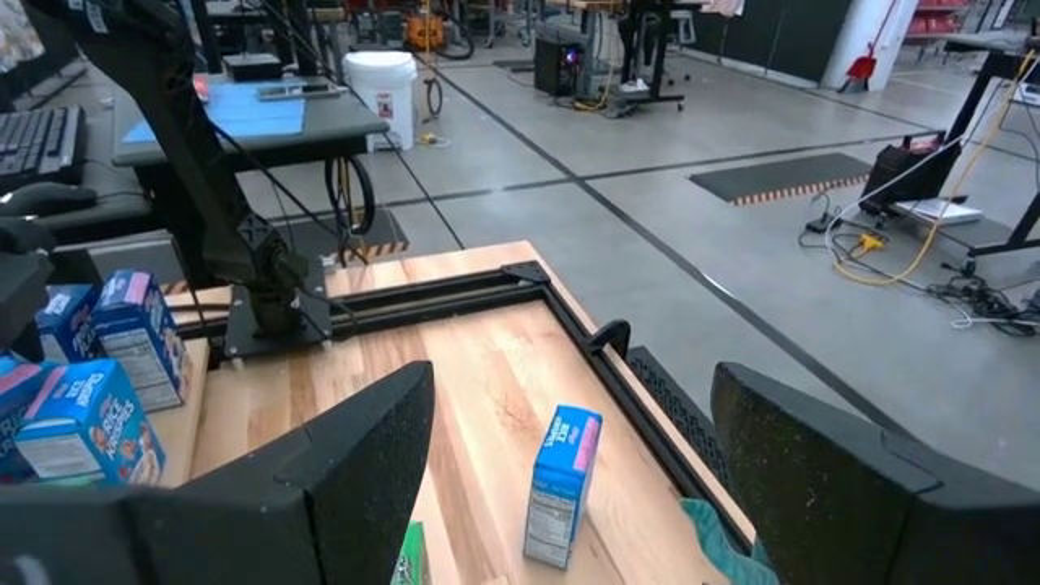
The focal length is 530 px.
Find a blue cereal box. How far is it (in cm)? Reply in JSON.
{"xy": [564, 462], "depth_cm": 39.2}
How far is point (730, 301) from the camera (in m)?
2.273
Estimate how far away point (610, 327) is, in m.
0.669
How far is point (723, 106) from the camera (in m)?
4.966
